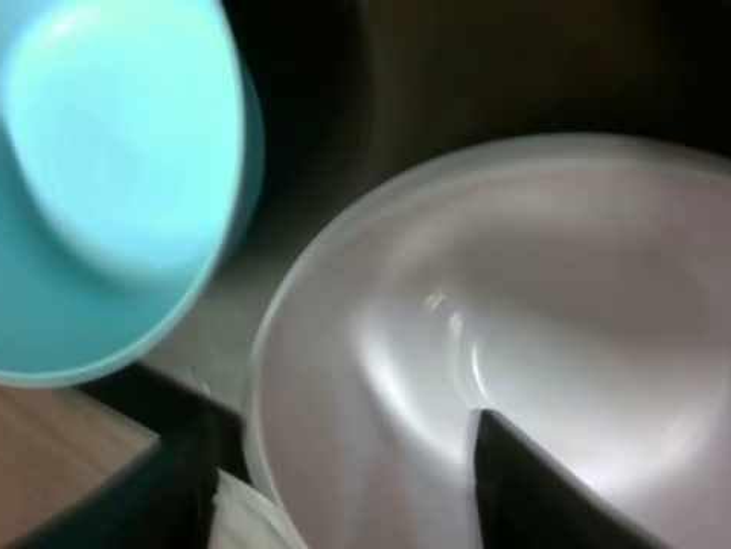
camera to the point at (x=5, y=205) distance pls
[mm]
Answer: 157mm
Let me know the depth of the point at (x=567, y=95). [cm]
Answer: 13.7cm
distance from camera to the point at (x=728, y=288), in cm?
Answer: 11.5cm
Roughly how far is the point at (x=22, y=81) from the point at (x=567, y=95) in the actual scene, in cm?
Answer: 16.8cm
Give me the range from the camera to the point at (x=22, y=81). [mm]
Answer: 153mm
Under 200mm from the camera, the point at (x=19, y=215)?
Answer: yes
